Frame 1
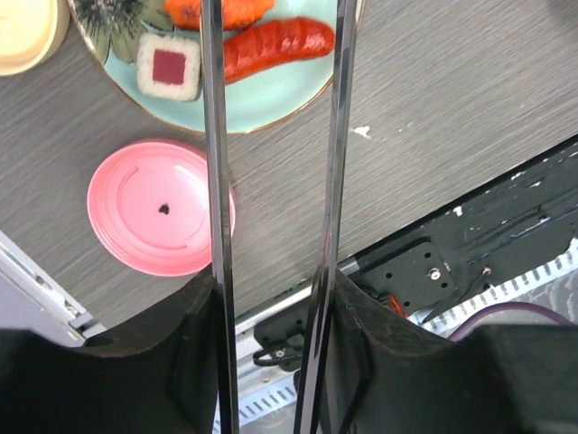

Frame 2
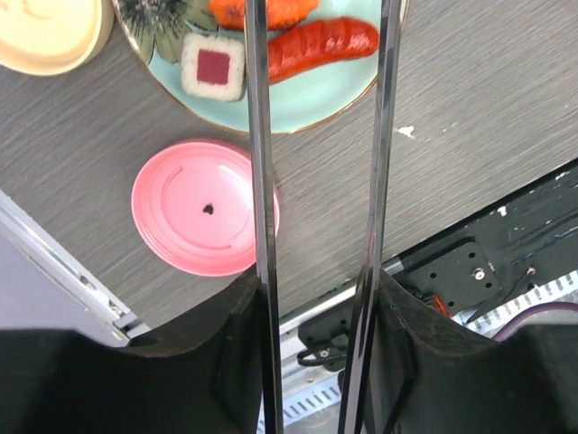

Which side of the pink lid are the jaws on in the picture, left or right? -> Right
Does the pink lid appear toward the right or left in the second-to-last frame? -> Left
